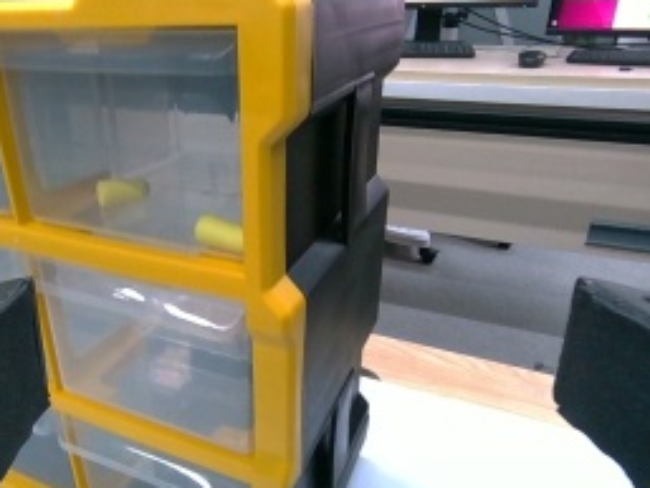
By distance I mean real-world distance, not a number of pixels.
- Compute the norm of the vector from the spot at pixel (441,238) to the spot at pixel (446,132).
- 860 mm
- how far behind the top drawer seen at (120,137), depth-wise, is the black side wall seen at (340,274)?
- 44 mm
- Say which is nearer to the lens: the spot at pixel (395,39) or the spot at pixel (524,271).
- the spot at pixel (395,39)
